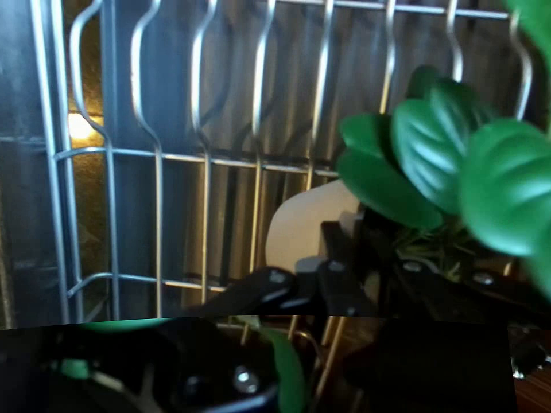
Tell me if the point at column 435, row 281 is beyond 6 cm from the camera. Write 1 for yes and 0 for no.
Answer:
1
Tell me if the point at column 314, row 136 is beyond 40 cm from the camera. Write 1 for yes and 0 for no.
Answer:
0
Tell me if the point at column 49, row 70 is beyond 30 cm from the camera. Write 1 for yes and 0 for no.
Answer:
0
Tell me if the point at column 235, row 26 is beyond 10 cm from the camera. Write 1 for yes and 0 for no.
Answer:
1
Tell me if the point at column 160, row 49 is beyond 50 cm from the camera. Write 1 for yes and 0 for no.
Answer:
0
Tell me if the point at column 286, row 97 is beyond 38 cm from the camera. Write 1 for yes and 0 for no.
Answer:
0
